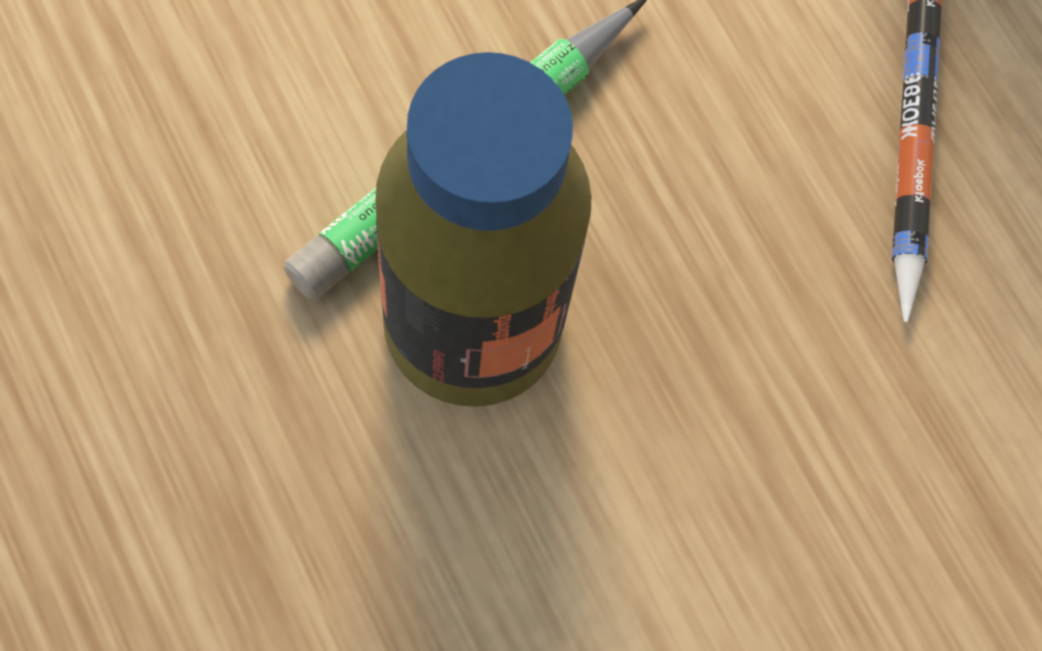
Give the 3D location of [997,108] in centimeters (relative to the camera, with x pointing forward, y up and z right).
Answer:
(42.1, 5.6, 12.3)

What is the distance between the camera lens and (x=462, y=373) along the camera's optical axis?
14.26 inches

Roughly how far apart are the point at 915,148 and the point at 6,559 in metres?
0.237

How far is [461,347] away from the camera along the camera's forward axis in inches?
13.60

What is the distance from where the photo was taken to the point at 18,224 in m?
0.395

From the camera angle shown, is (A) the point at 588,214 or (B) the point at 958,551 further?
(B) the point at 958,551

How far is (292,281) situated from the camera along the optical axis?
390 millimetres

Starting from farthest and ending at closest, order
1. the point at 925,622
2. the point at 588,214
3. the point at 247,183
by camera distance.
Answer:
the point at 247,183
the point at 925,622
the point at 588,214

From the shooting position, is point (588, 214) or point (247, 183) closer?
point (588, 214)

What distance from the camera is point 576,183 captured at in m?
0.317

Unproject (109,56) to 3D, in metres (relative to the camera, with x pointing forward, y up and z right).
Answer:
(0.411, 0.068, -0.103)

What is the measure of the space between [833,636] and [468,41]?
17.3 cm

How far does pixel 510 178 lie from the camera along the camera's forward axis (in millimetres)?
291

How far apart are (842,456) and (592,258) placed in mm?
77

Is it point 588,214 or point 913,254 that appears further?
point 913,254

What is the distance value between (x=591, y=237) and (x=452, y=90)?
112 mm

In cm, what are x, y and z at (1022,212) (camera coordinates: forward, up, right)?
(41.1, 2.8, 12.6)

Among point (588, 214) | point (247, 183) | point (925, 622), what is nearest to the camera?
point (588, 214)

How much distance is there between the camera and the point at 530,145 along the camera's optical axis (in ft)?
0.964

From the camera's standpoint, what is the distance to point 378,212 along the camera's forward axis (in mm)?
322

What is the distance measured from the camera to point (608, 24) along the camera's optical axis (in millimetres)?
412

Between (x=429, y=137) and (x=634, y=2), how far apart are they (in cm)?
14.0

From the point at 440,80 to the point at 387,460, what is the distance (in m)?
0.114
